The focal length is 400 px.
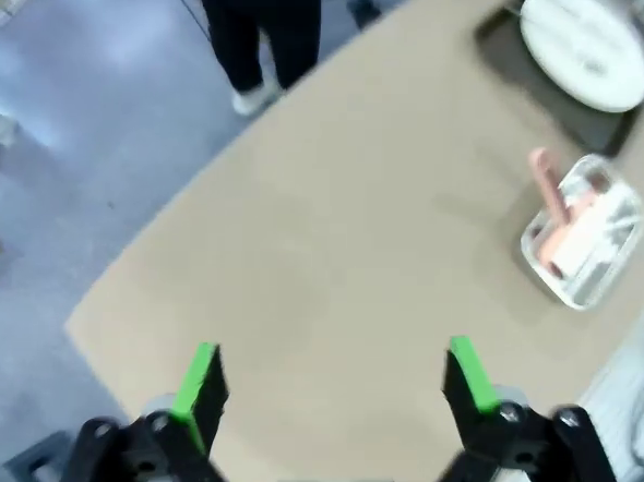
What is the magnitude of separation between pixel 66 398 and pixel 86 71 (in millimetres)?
1509

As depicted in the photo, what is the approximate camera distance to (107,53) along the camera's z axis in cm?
158.4

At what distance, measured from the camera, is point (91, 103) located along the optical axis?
1.540m

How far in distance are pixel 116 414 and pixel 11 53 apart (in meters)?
2.144

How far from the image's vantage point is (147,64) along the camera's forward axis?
1546mm

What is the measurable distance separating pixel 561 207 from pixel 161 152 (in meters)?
1.434

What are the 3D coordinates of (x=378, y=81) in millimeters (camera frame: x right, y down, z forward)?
(79, -227, 530)

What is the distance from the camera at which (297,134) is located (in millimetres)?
524

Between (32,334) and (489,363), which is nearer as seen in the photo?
(489,363)

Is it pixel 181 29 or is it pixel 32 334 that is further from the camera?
pixel 181 29

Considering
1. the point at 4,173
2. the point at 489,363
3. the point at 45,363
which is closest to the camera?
the point at 489,363

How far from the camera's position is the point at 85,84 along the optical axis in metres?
1.564

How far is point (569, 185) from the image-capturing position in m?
0.445

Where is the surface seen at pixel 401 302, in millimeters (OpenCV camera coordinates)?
(97, 76, 475)

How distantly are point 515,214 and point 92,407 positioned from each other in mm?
1618

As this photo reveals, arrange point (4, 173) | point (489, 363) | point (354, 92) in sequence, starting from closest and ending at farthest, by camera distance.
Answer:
point (489, 363)
point (354, 92)
point (4, 173)

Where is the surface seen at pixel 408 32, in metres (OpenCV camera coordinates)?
(0.132, -0.321, 0.542)

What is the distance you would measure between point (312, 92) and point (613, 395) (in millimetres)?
746

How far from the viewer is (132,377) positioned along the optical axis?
485 millimetres

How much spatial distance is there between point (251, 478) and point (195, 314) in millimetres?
230

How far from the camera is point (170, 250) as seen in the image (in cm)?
51.1

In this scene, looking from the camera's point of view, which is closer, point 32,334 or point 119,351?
point 119,351

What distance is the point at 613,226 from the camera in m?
0.458
